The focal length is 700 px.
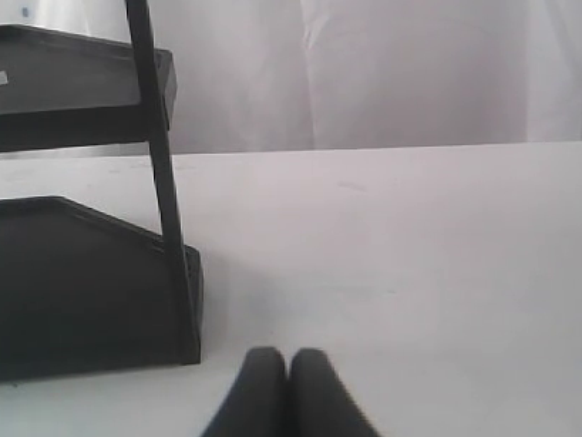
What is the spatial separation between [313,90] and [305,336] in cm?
39.3

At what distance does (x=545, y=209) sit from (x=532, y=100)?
0.236 m

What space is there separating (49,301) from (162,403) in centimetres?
12.9

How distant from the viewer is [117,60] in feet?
1.516

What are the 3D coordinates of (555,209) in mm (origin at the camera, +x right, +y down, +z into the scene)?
(226, -7, 607)

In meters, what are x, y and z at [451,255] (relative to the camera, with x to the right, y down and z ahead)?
(0.126, 0.029, 0.553)

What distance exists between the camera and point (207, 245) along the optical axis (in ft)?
1.928

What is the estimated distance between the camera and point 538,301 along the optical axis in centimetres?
49.6

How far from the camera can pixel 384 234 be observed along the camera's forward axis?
587mm

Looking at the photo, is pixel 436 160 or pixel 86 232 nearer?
pixel 86 232

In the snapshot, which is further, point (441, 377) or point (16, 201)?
point (16, 201)

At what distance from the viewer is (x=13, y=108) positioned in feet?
1.271

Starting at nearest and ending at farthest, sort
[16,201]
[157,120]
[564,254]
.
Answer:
[157,120] → [564,254] → [16,201]

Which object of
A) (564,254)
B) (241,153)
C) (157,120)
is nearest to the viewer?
(157,120)

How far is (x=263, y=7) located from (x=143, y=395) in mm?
464

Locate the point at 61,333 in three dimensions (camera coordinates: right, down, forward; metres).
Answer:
(-0.151, 0.076, 0.460)

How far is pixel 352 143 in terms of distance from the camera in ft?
2.717

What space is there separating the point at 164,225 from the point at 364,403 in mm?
157

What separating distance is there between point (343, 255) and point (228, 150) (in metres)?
0.325

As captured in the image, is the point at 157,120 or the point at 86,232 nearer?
the point at 157,120

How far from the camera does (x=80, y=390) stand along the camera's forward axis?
439 mm

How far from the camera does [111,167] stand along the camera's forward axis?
0.741 metres

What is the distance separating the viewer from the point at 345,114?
809mm
